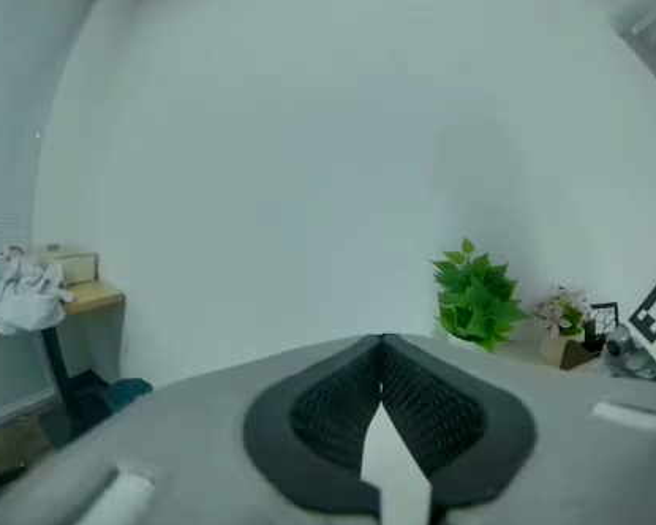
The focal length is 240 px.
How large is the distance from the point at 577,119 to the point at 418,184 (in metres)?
0.591

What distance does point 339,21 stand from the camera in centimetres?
56.8

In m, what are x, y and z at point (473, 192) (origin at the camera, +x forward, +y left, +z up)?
(0.540, -0.387, 0.183)

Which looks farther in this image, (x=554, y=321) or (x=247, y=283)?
(x=247, y=283)

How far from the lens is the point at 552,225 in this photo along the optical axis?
0.484m

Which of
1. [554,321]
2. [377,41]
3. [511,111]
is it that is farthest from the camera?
[377,41]

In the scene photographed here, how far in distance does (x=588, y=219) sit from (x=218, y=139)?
1.234 metres

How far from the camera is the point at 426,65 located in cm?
51.6

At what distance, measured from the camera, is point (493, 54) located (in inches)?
17.36

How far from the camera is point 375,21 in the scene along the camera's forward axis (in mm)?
533

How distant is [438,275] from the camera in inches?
22.29

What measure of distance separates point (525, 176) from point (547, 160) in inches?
3.81

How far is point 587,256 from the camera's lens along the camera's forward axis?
1.510 ft

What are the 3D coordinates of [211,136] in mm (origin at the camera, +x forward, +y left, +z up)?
(750, 429, 420)

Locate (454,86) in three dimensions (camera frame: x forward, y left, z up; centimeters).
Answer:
(50.3, -34.9, 50.7)

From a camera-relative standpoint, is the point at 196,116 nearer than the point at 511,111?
No

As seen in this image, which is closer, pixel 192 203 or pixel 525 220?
pixel 525 220

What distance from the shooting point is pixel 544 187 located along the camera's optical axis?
474 mm

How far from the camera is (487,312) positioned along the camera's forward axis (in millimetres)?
428

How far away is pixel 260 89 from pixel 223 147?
9.13 inches

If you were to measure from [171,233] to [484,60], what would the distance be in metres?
1.227

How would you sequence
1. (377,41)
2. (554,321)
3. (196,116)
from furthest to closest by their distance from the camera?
(196,116) > (377,41) > (554,321)

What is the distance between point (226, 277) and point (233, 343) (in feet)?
0.763
